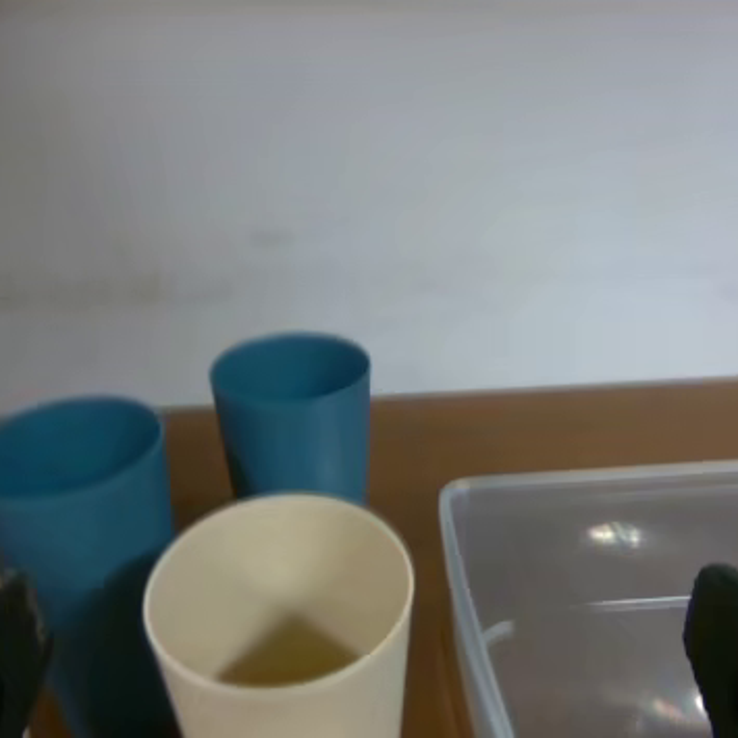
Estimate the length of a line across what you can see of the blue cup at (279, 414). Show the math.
True span ≈ 7.9 cm
Endpoints: (217, 411), (366, 419)
Apparent span = √((366 - 217)² + (419 - 411)²) = 149 px
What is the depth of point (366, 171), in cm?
59.2
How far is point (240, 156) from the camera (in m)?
0.58
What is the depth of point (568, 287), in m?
0.66
